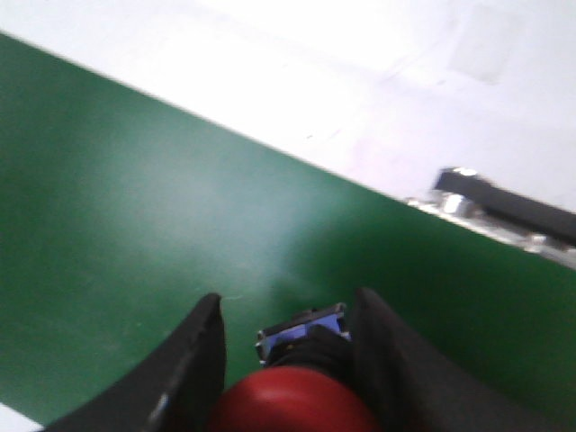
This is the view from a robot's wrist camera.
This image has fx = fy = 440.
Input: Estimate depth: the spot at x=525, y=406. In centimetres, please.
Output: 17.2cm
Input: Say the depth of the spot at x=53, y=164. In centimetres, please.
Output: 20.3cm
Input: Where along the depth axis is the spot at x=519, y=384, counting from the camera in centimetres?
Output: 17.3cm
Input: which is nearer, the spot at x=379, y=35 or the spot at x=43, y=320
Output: the spot at x=43, y=320
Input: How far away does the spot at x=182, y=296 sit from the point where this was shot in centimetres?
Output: 19.1cm
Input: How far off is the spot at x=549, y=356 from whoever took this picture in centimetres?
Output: 17.2cm
